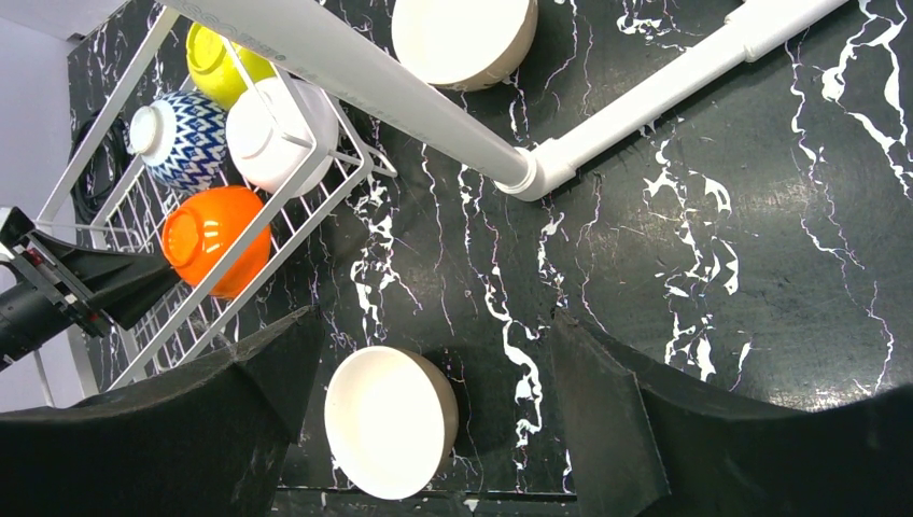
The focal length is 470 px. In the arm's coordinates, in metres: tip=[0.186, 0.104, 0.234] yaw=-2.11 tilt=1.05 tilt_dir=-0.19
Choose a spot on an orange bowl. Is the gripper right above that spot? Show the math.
Orange bowl: at (207, 223)
Where the gripper would land: (598, 306)
Gap right in the image ~ -0.322 m
Gap up in the image ~ 0.075 m
Image right, in the arm's axes = (cos(yaw), sin(yaw)) = (cos(-2.11), sin(-2.11)) = (-0.513, -0.858)
Image up, in the arm's axes = (-sin(yaw), cos(yaw)) = (0.858, -0.513)
Move = gap right * image right + gap up * image up = -0.322 * (-0.513, -0.858) + 0.075 * (0.858, -0.513) = (0.230, 0.238) m
Goal = tip + move = (0.186, 0.104) + (0.230, 0.238) = (0.416, 0.342) m
Distance to move = sqrt(0.230**2 + 0.238**2) = 0.331 m
Lined up (within 0.02 m)? 0.331 >= 0.02, so no
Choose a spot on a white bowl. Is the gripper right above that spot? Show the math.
White bowl: at (461, 40)
Where the gripper would land: (598, 306)
Gap right in the image ~ -0.081 m
Gap up in the image ~ 0.198 m
Image right, in the arm's axes = (cos(yaw), sin(yaw)) = (cos(-2.11), sin(-2.11)) = (-0.513, -0.858)
Image up, in the arm's axes = (-sin(yaw), cos(yaw)) = (0.858, -0.513)
Move = gap right * image right + gap up * image up = -0.081 * (-0.513, -0.858) + 0.198 * (0.858, -0.513) = (0.211, -0.032) m
Goal = tip + move = (0.186, 0.104) + (0.211, -0.032) = (0.397, 0.072) m
Distance to move = sqrt(0.211**2 + (-0.032)**2) = 0.213 m
Lined up (within 0.02 m)? 0.213 >= 0.02, so no
